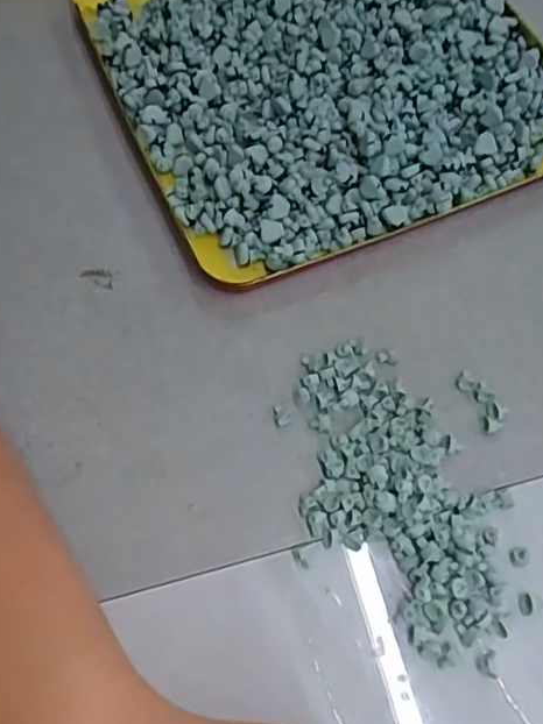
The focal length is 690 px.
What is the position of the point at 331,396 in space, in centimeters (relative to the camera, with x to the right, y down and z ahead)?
(2.7, 1.5, 31.4)

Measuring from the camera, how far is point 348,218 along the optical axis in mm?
339

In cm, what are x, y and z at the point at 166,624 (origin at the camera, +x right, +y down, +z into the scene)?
(-4.2, 10.5, 28.4)

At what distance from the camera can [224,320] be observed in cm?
33.5

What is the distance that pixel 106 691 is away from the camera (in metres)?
0.187

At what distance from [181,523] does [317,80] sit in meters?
0.241

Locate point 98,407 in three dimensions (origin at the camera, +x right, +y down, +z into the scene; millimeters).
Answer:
(-78, 21, 317)

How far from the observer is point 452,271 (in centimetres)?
34.5

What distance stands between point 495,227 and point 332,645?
222 mm

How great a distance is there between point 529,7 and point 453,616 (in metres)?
0.350

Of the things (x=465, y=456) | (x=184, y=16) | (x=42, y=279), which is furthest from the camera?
(x=184, y=16)

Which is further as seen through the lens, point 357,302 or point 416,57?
point 416,57

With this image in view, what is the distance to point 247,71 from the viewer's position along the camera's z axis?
1.222 feet

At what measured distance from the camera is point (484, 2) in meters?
0.393

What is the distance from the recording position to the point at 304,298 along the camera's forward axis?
337 millimetres

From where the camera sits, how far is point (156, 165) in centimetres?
35.4

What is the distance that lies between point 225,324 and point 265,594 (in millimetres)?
124

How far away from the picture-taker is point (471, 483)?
30.3cm

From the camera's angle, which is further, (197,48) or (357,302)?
(197,48)

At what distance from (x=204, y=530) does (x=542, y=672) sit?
14.6 centimetres

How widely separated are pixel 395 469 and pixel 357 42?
0.781 feet

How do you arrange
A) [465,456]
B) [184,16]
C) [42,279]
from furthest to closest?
[184,16] > [42,279] > [465,456]
